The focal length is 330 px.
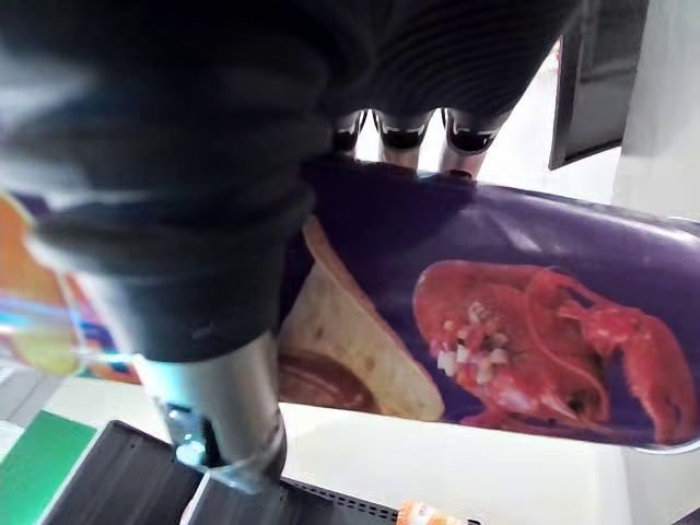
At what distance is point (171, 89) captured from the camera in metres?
0.04

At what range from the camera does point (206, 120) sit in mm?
41

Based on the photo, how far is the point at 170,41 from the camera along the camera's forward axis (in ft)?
0.12

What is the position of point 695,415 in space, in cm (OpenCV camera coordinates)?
(9.7, 3.9, 8.8)

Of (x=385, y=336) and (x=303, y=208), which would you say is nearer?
(x=303, y=208)

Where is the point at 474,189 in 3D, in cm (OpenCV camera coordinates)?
(3.3, -2.1, 8.3)

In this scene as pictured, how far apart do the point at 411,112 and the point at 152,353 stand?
73 millimetres

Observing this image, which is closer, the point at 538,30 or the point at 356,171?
the point at 538,30

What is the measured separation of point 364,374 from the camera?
8.9 centimetres

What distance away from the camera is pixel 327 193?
80 mm

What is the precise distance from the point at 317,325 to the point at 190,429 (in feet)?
0.12

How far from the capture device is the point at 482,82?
0.07m

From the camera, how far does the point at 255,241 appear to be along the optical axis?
0.05 m

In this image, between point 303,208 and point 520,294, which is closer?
point 303,208

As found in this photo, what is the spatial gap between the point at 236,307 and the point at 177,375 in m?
0.02

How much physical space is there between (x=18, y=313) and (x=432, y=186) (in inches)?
4.24

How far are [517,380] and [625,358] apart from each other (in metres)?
0.03

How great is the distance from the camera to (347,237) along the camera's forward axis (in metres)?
0.08

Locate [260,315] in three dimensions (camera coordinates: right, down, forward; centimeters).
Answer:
(-1.6, 0.8, 6.5)

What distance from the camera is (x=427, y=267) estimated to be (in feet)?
0.28

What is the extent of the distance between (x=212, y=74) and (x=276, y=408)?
0.226 ft
